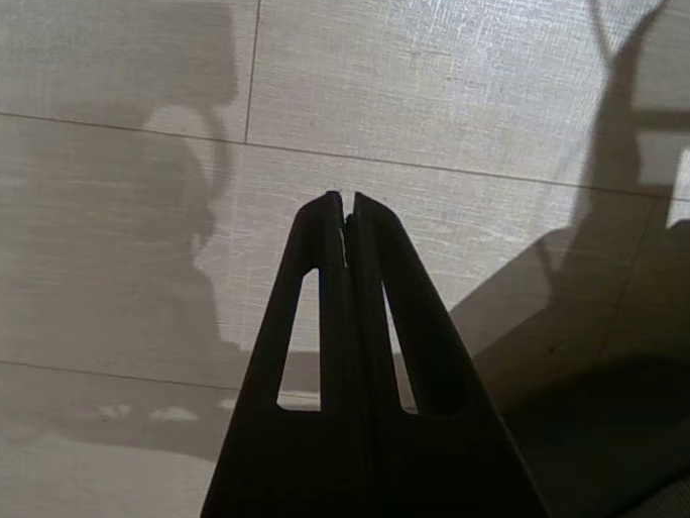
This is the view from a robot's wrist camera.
Q: Camera distance of the spot at x=656, y=246, in centimetres?
A: 48.2
Q: Between the spot at x=75, y=415 and the spot at x=468, y=43, how far is it, in centimetres?
A: 40.8
Q: Estimate the distance from the camera to the spot at x=468, y=43. Measure in centimetres.
A: 41.3
Q: What's the distance from my viewpoint to the spot at x=193, y=106, in centimetres?
A: 41.8
Q: How far is the spot at x=527, y=229 from me, looking through this camera, in centimetres?
A: 47.1
